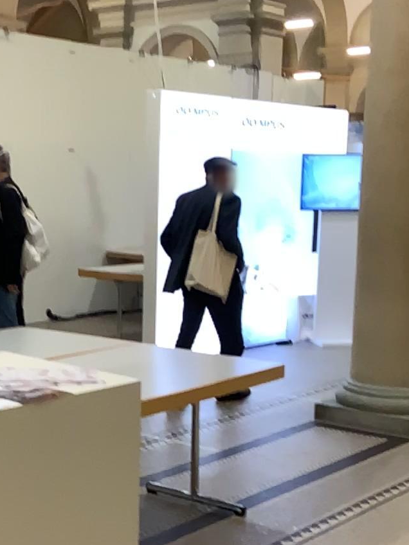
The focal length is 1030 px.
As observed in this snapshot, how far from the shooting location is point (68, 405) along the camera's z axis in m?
2.69

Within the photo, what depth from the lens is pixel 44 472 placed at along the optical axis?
2.63 meters

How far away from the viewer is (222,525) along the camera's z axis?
457cm

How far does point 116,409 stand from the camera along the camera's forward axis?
2855mm

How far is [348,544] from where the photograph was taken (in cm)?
438
